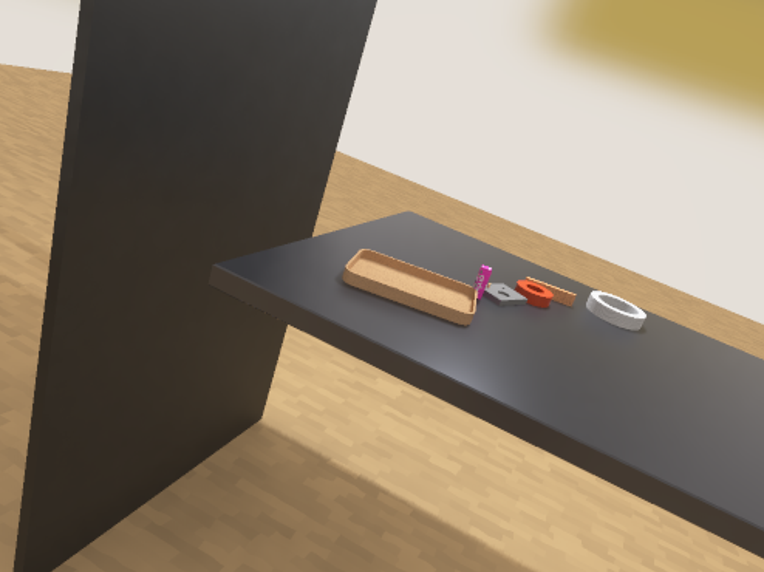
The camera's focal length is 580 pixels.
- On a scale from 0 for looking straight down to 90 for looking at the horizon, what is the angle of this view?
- 70 deg
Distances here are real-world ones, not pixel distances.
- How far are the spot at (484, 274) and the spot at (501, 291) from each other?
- 0.07 m
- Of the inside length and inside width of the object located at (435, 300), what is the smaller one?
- 0.12 m
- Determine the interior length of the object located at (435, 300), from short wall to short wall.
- 0.18 m
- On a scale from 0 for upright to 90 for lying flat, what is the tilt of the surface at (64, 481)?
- 0 deg
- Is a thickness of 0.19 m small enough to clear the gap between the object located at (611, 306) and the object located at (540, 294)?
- No
